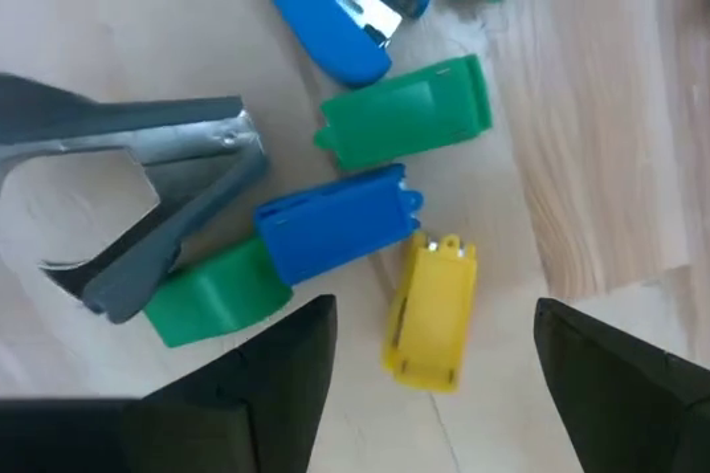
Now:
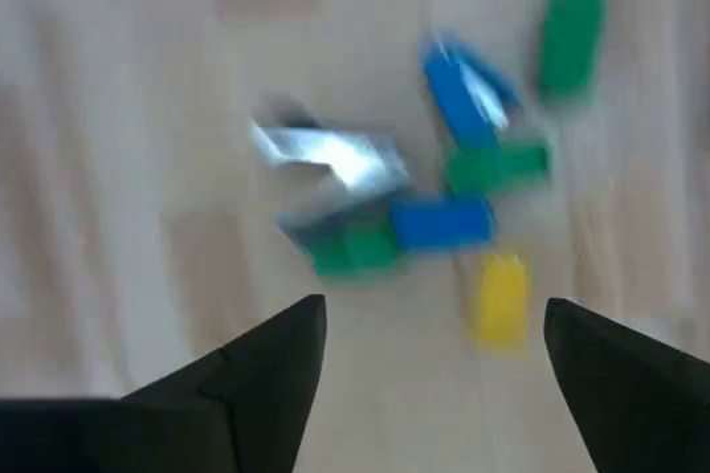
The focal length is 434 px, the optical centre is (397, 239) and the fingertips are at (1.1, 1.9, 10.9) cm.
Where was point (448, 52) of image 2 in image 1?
out of view
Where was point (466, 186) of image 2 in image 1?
[361, 151]
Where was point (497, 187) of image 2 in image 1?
[412, 149]
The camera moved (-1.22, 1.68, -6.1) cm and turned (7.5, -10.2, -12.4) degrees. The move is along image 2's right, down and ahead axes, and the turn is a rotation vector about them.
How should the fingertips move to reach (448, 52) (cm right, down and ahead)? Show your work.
Match in image 1: out of view, so can't triangulate
Depth by eye ≈ 15.5 cm
Right of the camera = (x - centre x) * depth / focal length = (448 - 397) * 15.5 / 434 = 1.8 cm
Down from the camera = (y - centre y) * depth / focal length = (52 - 239) * 15.5 / 434 = -6.7 cm
From the fingertips = (right, down, depth) - fingertips = (1.8, -6.7, 15.5) - (1.1, 1.9, 10.9) = (0.7, -8.6, 4.6) cm
Between the fingers? no
